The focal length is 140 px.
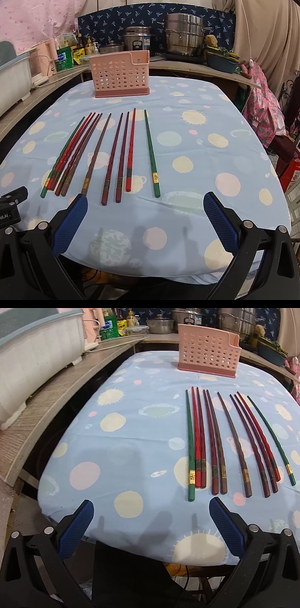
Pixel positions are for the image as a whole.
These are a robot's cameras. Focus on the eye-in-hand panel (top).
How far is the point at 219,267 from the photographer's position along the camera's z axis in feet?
0.380

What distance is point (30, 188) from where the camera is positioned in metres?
0.191

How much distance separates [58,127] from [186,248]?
390mm

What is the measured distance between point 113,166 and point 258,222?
255 millimetres

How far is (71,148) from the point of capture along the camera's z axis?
0.858ft

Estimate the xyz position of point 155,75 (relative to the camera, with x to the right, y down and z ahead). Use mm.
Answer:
(35, -422, 727)

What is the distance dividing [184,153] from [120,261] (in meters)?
0.199

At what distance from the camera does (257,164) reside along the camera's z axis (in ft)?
0.753

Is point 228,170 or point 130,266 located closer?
point 130,266

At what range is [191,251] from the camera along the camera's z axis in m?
0.136

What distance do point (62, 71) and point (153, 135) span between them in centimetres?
77.6

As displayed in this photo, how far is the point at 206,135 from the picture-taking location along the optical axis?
0.289 meters

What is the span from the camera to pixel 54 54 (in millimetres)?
541

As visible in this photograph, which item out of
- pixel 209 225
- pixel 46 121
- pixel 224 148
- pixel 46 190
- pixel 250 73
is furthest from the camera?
pixel 250 73

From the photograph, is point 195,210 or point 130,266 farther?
point 195,210

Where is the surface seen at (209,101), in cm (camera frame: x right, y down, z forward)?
(19.2, -15.8, 41.5)

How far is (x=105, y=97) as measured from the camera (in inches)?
17.18
